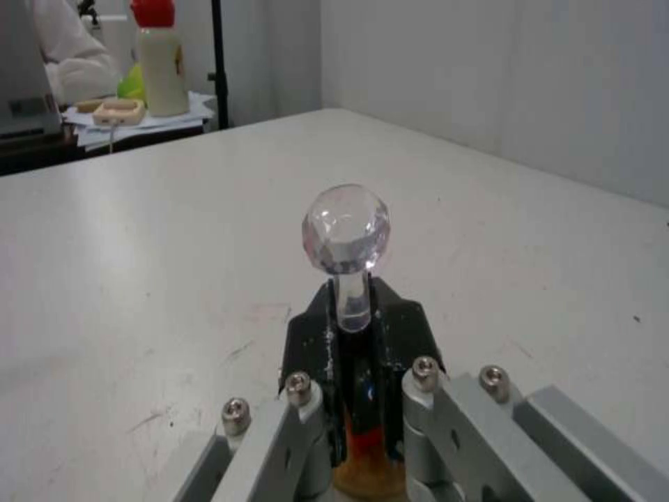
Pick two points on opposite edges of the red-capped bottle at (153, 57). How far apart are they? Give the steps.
True size ≈ 8.8 cm
Edges: (138, 60), (181, 53)
Apparent size = √((181 − 138)² + (60 − 53)²) = 44 px
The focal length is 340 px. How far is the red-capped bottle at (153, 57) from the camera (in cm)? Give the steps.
Depth = focal length × true size / apparent size = 340 × 8.8 / 44 = 68.0 cm
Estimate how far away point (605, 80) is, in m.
0.30
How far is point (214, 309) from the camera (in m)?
0.20
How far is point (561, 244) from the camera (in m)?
0.26
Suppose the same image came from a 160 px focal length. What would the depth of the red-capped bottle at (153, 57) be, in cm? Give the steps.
Depth = focal length × true size / apparent size = 160 × 8.8 / 44 = 32.0 cm
